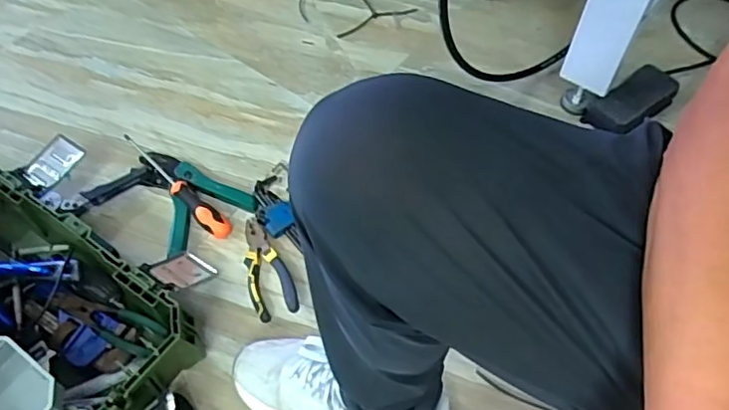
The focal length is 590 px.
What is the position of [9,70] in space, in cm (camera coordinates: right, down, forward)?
(-67.0, -25.5, 110.7)

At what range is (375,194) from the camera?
1.032ft

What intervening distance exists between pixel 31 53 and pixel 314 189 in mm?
1043

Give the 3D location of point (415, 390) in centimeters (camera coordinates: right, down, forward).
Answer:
(4.7, 17.1, 54.0)

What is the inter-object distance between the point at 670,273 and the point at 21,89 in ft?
3.730

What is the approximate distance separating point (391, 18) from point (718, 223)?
99.4 cm

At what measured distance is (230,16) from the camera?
1181mm

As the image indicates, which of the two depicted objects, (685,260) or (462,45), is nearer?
(685,260)

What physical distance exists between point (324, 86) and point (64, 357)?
605 millimetres

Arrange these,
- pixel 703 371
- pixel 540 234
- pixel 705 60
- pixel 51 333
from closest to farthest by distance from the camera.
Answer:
pixel 703 371
pixel 540 234
pixel 51 333
pixel 705 60

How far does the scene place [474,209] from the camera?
0.307 meters

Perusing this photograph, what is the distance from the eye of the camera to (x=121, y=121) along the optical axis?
1015mm

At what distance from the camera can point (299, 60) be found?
1106 mm

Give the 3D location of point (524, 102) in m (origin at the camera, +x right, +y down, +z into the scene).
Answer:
(0.285, -0.182, 1.045)

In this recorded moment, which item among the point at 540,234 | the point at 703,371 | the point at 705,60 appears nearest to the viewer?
the point at 703,371

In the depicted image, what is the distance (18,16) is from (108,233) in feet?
2.076

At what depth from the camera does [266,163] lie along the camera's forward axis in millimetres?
951

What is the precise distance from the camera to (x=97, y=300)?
76.9cm

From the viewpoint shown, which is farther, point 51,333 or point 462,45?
point 462,45

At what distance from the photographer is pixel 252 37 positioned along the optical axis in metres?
1.152

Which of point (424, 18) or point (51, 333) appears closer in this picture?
point (51, 333)

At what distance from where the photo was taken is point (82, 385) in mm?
714

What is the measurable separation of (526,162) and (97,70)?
100.1 cm
